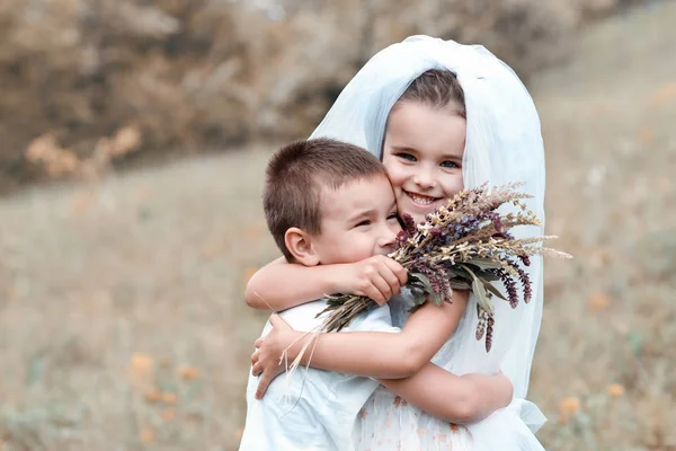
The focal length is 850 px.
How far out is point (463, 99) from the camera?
239 cm

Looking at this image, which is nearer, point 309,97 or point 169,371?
point 169,371

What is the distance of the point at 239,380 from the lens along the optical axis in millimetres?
4996

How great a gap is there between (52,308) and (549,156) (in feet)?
17.5

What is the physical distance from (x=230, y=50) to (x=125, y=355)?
52.1 ft

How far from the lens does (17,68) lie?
18219 mm

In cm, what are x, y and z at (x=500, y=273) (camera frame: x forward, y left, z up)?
(211, -41, -12)

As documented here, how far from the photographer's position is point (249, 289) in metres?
2.39

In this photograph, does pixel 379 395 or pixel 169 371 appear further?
pixel 169 371

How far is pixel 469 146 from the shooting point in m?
2.31

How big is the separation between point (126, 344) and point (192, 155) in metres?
12.9

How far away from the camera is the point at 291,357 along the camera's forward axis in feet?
7.20

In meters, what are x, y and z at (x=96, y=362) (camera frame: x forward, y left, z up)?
(5.88, 1.68, -0.95)

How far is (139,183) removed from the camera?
1314 cm

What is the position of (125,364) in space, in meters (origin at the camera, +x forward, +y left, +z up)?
(5.63, 1.41, -0.93)

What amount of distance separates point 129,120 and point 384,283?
706 inches

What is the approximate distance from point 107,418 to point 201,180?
7.68 meters

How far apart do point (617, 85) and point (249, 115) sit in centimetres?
830

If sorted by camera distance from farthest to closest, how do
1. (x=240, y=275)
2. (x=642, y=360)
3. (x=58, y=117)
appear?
(x=58, y=117) > (x=240, y=275) > (x=642, y=360)

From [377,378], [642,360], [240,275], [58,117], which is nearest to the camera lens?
[377,378]

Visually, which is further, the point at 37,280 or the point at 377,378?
the point at 37,280

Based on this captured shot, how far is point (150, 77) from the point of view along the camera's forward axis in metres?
19.0

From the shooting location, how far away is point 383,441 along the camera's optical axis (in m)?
2.23
